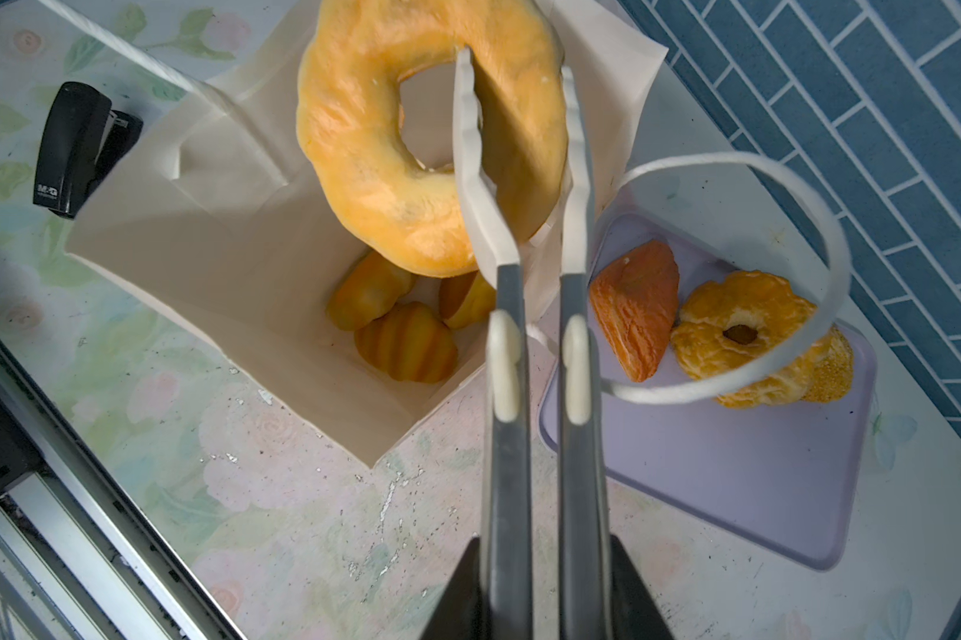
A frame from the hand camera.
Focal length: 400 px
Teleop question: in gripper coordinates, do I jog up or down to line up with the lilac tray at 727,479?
Down.
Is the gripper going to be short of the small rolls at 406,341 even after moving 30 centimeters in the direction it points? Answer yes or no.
No.
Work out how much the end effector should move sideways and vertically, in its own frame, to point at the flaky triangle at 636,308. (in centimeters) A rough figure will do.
Right 10 centimeters and down 8 centimeters.
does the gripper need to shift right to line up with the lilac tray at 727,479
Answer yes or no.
Yes.
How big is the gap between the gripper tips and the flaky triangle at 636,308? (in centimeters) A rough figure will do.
Roughly 33 centimeters.
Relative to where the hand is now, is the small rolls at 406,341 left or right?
Left.
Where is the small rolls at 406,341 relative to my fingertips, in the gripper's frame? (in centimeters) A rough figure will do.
Left 11 centimeters, down 8 centimeters and forward 25 centimeters.
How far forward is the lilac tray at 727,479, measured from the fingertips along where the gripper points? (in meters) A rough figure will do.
Roughly 0.26 meters.
